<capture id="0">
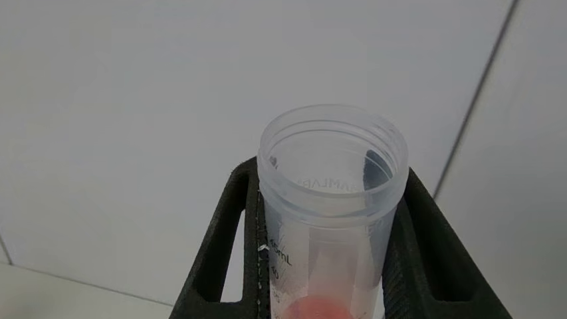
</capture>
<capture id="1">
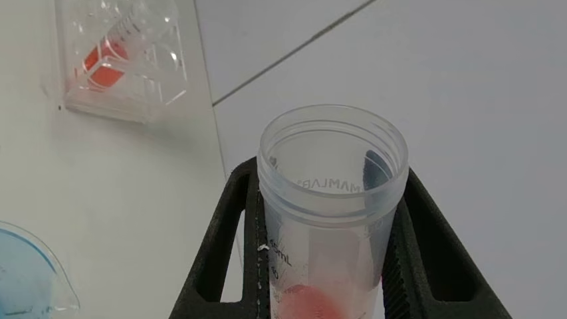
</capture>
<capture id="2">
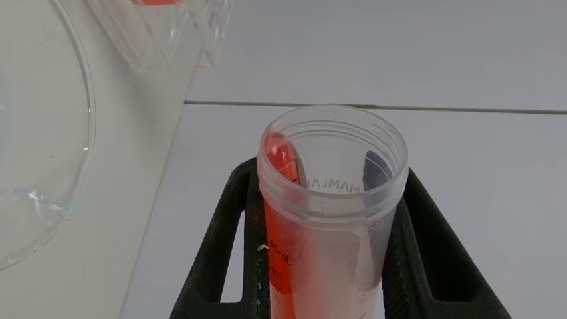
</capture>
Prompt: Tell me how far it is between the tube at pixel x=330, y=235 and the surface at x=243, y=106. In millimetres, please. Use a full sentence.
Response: The tube at pixel x=330, y=235 and the surface at x=243, y=106 sit about 322 mm from each other.

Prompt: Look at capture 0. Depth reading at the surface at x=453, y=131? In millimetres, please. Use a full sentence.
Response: The surface at x=453, y=131 is at a depth of 273 mm.

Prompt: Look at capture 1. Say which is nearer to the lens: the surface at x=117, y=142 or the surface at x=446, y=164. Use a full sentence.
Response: Of the surface at x=117, y=142 and the surface at x=446, y=164, the one in front from the camera's view is the surface at x=446, y=164.

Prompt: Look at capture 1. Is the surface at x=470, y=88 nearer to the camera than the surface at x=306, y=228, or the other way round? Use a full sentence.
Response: Of the two, the surface at x=306, y=228 and the surface at x=470, y=88, the one nearest the camera is the surface at x=306, y=228.

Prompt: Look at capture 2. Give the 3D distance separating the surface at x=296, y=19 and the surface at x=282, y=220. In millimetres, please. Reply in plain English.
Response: Straight-line distance, the surface at x=296, y=19 to the surface at x=282, y=220: 395 mm.

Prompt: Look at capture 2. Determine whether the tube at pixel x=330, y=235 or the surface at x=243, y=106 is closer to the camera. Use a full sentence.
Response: The nearer to the camera, of the tube at pixel x=330, y=235 and the surface at x=243, y=106, is the tube at pixel x=330, y=235.

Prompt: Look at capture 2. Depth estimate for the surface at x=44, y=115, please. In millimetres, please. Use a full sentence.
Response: The estimated depth of the surface at x=44, y=115 from the camera is 261 mm.

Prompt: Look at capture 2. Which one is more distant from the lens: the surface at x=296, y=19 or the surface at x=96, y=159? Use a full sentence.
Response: Between the surface at x=296, y=19 and the surface at x=96, y=159, the one lying at greater depth is the surface at x=296, y=19.

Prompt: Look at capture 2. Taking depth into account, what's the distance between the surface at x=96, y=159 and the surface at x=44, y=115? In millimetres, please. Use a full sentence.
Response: The Euclidean distance from the surface at x=96, y=159 to the surface at x=44, y=115 measures 59 mm.

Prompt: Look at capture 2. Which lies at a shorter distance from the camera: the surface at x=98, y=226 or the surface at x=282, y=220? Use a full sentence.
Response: The surface at x=98, y=226 and the surface at x=282, y=220 differ in depth, and the closer of them is the surface at x=282, y=220.

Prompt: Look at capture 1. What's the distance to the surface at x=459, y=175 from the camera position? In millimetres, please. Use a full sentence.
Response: The camera is separated from the surface at x=459, y=175 by 323 mm.

